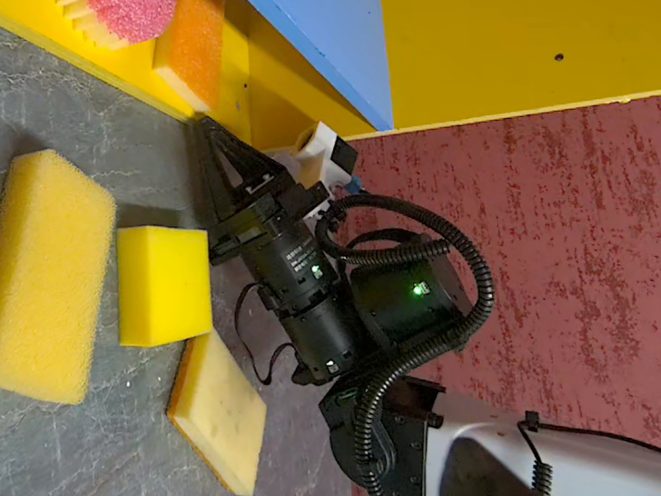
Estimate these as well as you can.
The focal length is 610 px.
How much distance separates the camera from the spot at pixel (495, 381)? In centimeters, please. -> Approximately 86.9 centimeters
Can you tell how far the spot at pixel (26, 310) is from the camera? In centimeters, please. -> Approximately 28.3 centimeters
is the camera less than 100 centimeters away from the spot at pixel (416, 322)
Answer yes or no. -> Yes
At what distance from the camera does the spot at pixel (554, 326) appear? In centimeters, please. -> Approximately 85.5 centimeters
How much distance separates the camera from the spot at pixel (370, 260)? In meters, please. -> Approximately 0.475 meters
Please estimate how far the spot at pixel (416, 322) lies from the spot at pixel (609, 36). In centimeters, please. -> Approximately 25.2 centimeters
